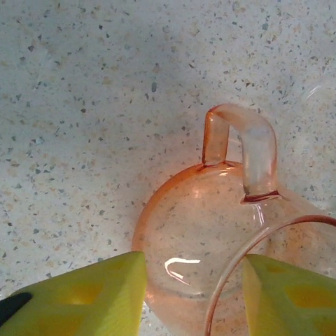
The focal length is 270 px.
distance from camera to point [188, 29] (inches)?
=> About 6.3 in
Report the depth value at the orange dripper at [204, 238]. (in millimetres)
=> About 172 mm
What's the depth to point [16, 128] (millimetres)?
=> About 144 mm
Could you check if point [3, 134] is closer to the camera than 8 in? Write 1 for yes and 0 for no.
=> 1
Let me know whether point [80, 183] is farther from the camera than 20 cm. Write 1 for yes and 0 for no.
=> 0
